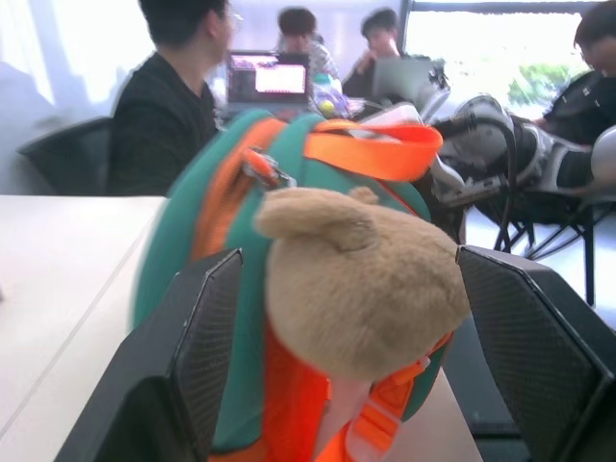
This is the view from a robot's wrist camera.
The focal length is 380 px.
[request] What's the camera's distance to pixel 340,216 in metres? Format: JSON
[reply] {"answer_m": 0.127}
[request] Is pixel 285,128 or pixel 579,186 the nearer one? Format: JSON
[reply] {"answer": "pixel 285,128"}
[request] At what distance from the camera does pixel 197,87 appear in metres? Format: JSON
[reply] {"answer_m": 0.975}
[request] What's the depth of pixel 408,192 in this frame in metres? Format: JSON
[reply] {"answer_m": 0.213}
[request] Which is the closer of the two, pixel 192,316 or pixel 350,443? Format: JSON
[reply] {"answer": "pixel 192,316"}
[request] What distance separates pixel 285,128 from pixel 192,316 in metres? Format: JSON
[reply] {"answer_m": 0.174}
